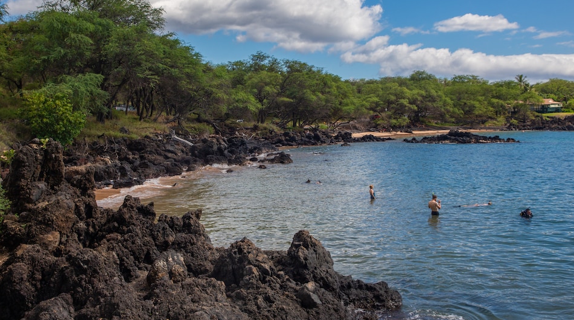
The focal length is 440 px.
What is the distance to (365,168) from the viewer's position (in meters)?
35.9

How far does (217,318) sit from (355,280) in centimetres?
425

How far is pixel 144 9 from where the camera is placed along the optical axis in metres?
42.0

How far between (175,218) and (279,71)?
65905 millimetres

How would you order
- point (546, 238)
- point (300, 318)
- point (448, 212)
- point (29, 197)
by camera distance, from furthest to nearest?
point (448, 212) > point (546, 238) > point (29, 197) > point (300, 318)

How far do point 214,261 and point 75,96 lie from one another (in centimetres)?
2462

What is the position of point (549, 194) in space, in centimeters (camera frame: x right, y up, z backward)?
(1414, -187, -2403)

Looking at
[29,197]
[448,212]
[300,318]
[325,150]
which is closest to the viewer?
[300,318]

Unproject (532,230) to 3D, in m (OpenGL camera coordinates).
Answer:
(8.80, -2.55, -16.01)

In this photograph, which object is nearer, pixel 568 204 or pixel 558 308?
pixel 558 308

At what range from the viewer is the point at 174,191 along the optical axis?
914 inches

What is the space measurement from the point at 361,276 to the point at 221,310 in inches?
219

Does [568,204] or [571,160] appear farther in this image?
[571,160]

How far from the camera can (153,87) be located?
43.3 meters

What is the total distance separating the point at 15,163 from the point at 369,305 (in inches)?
383

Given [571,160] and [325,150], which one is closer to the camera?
[571,160]

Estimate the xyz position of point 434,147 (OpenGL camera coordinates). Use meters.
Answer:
(19.60, 1.73, -59.20)

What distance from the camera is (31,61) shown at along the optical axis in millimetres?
31409

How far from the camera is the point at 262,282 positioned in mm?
7720

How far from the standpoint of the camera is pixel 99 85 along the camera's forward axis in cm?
3373

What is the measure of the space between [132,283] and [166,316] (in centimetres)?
177

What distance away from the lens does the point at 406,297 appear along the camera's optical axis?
9.75 meters

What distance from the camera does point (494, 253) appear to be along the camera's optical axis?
13110 millimetres
